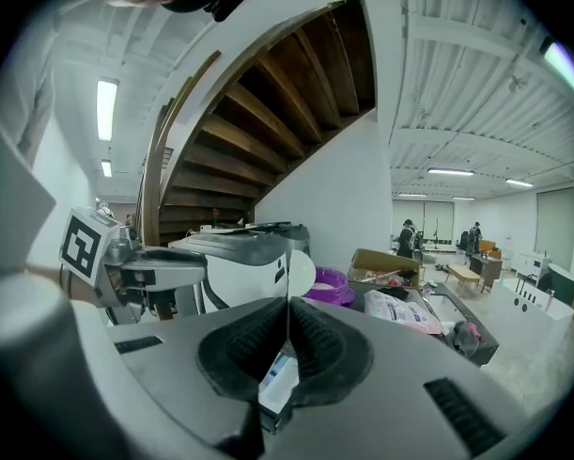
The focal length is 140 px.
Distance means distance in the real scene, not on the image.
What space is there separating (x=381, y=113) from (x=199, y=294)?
2.309 metres

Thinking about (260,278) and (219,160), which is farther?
(219,160)

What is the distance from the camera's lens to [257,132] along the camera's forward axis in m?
1.121

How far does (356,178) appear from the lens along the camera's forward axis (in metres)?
1.541

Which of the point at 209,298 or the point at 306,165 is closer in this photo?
the point at 209,298

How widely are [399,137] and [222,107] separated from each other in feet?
8.004

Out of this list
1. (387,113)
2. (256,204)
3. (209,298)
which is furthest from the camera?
(256,204)

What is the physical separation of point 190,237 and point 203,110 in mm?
797

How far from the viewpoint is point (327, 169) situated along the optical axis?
1631mm

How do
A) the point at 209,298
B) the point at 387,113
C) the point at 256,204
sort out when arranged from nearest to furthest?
the point at 209,298 < the point at 387,113 < the point at 256,204

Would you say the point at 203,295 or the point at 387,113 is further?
the point at 387,113

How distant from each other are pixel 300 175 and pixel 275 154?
42.2 cm

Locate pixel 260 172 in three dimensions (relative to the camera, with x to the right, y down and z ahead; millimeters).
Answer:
(-323, -702, 1661)

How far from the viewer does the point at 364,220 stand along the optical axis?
1.598m

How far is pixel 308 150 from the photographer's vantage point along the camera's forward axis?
1.633 metres

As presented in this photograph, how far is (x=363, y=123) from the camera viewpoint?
1.370 meters

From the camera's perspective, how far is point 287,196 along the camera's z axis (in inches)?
74.12

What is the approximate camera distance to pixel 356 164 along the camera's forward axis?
1.507m

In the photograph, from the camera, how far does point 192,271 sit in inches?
6.16

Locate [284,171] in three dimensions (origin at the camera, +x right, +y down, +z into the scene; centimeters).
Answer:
(-3.7, -75.0, 175.8)

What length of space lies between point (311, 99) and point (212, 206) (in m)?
1.575

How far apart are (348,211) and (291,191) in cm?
76.4

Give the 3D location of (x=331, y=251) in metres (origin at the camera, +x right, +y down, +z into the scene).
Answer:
(0.574, 0.282, 1.797)
